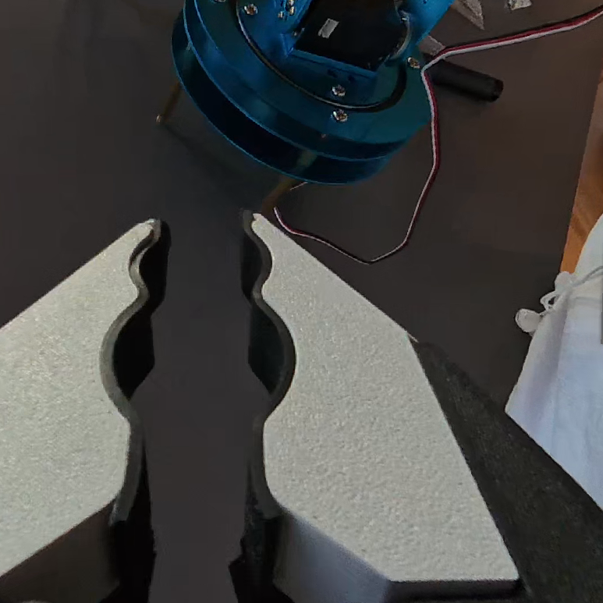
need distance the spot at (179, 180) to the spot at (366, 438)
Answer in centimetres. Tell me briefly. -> From the spot at (179, 180) to the spot at (366, 438) it is 24.0 centimetres.
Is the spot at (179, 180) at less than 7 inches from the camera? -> No.
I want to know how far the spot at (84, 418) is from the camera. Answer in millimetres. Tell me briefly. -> The estimated depth of the spot at (84, 418) from the camera is 80 millimetres.
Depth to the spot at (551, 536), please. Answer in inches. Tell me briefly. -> The spot at (551, 536) sits 2.9 inches from the camera.
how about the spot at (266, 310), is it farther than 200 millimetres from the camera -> No.
